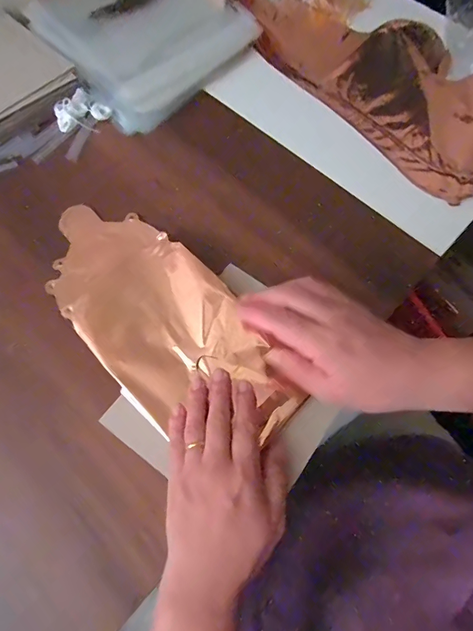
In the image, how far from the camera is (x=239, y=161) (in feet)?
1.430

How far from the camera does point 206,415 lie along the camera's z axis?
12.18 inches

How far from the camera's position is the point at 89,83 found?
448mm

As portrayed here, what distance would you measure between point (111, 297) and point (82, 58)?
1.001 ft

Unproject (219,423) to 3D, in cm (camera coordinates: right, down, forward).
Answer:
(-1.4, 8.6, 30.2)

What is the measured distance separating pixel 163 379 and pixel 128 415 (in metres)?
0.041

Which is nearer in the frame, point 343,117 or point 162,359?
point 162,359

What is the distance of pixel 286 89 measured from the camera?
0.476 metres

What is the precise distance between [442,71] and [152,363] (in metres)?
0.513

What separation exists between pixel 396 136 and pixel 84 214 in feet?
1.206

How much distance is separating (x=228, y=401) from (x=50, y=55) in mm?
455

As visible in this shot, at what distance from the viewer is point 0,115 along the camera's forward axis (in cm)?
43.9

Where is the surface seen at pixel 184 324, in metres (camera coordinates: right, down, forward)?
(-0.049, 0.009, 0.352)

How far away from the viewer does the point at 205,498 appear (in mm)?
268

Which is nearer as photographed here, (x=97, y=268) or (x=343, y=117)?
(x=97, y=268)

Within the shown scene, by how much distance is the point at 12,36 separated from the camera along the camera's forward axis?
456mm

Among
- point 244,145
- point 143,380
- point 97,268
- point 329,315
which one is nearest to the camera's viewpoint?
point 329,315

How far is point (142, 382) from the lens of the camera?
1.094 ft

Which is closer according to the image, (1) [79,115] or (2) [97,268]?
(2) [97,268]

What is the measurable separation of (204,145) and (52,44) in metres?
0.219

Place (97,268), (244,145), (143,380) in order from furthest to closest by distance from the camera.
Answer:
(244,145)
(97,268)
(143,380)

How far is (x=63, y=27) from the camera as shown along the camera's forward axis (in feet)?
1.497

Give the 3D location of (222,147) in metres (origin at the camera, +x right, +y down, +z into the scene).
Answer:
(-0.017, -0.196, 0.444)
